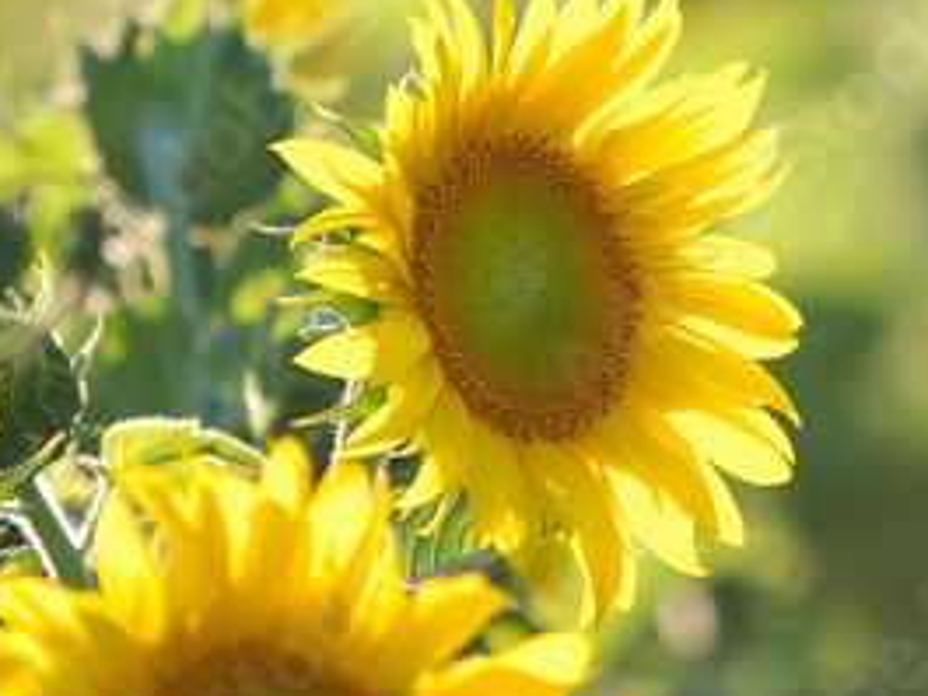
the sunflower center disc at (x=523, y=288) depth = 82.1 centimeters
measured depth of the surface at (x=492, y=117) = 79.9 centimeters
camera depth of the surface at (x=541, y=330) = 81.6 centimeters
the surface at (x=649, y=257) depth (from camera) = 82.5 centimeters
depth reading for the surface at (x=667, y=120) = 81.1 centimeters
